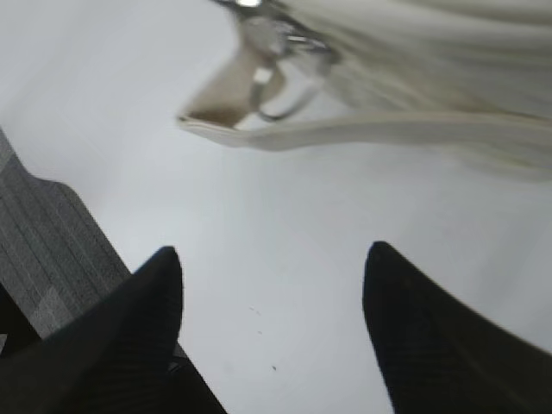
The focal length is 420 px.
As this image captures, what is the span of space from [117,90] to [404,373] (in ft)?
0.786

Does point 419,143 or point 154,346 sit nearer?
point 154,346

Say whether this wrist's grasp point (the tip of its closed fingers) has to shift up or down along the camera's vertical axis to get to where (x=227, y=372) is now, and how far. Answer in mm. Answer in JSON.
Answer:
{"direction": "down", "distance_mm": 62}

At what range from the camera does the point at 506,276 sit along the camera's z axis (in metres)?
0.156

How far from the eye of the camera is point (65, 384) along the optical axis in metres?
0.062

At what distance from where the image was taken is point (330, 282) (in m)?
0.187

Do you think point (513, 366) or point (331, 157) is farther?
point (331, 157)

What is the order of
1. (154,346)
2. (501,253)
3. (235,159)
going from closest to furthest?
(154,346), (501,253), (235,159)

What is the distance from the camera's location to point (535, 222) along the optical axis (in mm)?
153

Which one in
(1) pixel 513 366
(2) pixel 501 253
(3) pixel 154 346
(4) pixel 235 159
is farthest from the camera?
(4) pixel 235 159

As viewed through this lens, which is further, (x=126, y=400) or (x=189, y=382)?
(x=189, y=382)

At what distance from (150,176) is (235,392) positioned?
12.5 centimetres

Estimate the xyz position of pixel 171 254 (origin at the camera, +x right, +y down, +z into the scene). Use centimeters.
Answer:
(-2.8, 1.6, 11.1)

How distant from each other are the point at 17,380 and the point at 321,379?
14.4cm

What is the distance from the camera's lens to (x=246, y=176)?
21.4cm

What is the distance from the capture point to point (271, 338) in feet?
0.646

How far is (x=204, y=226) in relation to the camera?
0.732ft

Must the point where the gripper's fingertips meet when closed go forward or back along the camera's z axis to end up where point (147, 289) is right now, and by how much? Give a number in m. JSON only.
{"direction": "back", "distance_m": 0.028}

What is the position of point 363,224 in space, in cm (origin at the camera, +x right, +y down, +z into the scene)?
(3.7, 1.4, 18.3)

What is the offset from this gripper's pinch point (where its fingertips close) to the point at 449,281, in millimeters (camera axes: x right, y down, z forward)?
(68, 9, 43)

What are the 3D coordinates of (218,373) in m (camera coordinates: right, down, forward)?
(-0.029, 0.089, 0.208)

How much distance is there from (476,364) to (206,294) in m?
0.168

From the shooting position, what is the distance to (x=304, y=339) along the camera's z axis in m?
0.189

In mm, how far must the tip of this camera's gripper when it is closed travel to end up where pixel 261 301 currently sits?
85

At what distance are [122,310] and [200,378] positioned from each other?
0.496 ft

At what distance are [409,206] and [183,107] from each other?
13.7 centimetres

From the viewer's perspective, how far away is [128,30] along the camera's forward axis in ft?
0.884
